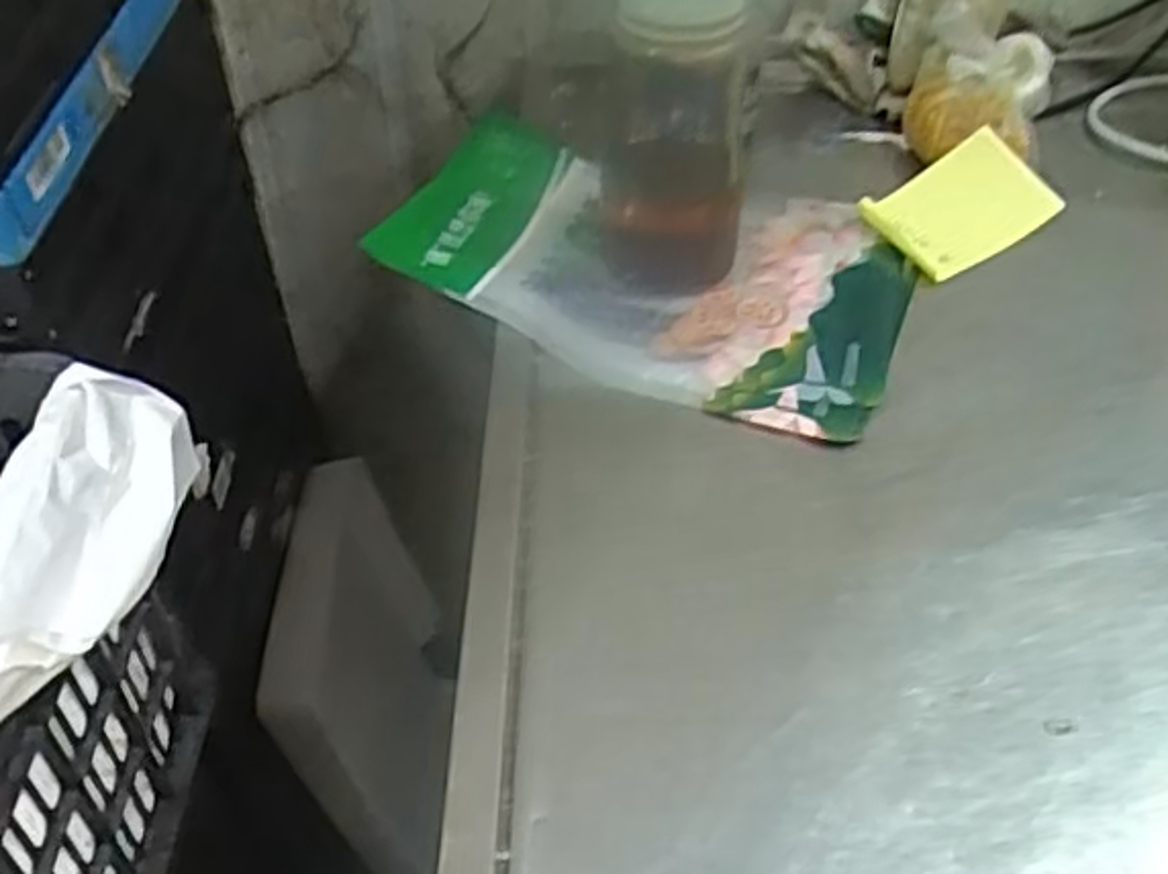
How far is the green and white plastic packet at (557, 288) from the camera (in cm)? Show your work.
Edge pixels: (365, 234), (888, 373)
Physical size ~ 33.0 cm
Size in pixels = sqrt((888 - 365)**2 + (373 - 234)**2) = 541 px
Focal length ~ 1150 px
Depth = focal length * physical size / size in pixels = 1150 * 33.0 / 541 = 70.1 cm
